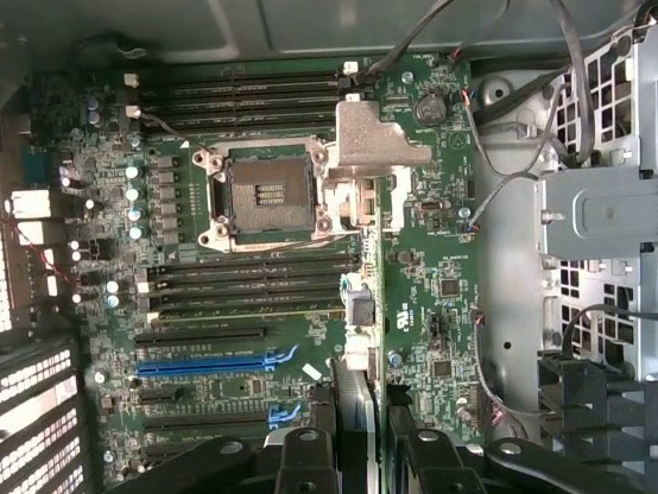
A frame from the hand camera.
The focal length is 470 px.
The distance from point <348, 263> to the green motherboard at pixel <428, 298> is 6.2 centimetres.
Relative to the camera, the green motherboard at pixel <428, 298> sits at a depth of 32.9 centimetres.
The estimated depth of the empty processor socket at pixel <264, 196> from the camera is 32.2 centimetres.
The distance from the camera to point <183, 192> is 32.3 centimetres.
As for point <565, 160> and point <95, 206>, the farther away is point <95, 206>.
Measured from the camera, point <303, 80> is 32.0 centimetres away.
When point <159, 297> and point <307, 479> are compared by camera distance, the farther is point <159, 297>.
